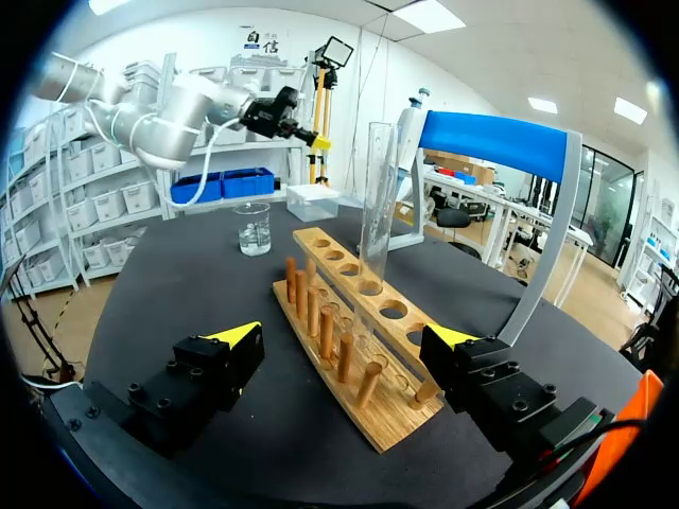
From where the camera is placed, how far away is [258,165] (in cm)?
208.6

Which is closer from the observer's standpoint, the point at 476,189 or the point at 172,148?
the point at 172,148

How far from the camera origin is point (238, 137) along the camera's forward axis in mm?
1362

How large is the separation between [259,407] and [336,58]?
2084mm

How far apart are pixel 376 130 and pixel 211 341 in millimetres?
137

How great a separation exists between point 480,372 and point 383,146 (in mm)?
126

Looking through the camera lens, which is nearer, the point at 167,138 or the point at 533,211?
the point at 167,138

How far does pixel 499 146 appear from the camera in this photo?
207 millimetres

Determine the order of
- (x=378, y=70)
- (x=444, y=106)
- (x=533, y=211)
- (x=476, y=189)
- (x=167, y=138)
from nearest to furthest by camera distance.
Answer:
(x=167, y=138) < (x=533, y=211) < (x=476, y=189) < (x=378, y=70) < (x=444, y=106)

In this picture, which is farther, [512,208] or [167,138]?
[512,208]

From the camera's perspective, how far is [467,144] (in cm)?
24.4

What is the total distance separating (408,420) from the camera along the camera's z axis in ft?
0.437

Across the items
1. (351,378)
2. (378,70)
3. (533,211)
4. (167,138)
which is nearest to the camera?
(351,378)

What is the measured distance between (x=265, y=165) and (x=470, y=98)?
4098mm

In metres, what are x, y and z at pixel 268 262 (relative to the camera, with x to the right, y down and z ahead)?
(-0.127, 0.025, 0.364)

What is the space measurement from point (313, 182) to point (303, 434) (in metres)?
1.838

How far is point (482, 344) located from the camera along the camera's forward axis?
2.71 inches

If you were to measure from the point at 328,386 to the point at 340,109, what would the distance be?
8.770 ft

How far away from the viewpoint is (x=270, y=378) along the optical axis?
177mm

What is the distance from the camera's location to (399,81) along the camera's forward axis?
239.5 cm

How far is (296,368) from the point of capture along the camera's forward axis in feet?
0.629

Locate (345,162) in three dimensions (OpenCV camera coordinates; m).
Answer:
(0.014, -1.020, 2.561)

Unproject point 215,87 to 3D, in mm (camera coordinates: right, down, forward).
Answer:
(-238, -298, 284)
